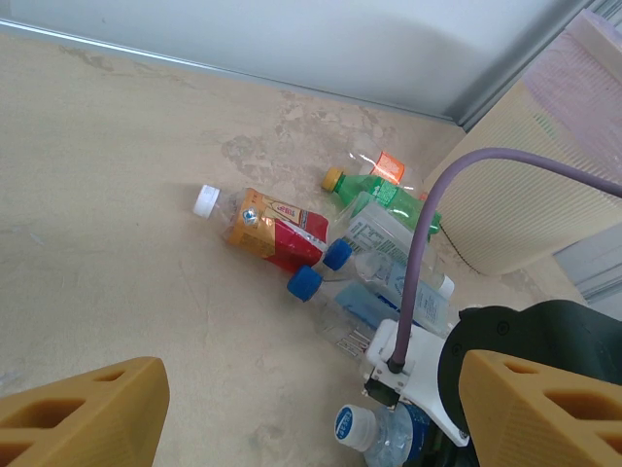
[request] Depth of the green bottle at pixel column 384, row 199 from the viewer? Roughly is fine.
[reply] Approximately 47 centimeters.
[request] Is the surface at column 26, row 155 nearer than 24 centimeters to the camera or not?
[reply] No.
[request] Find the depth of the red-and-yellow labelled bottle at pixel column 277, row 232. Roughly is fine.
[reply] Approximately 36 centimeters.
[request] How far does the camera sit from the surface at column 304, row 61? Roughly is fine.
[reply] Approximately 70 centimeters.
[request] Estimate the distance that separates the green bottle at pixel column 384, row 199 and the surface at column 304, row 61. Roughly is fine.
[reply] Approximately 37 centimeters.
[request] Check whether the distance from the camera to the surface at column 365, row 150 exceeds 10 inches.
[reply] Yes.
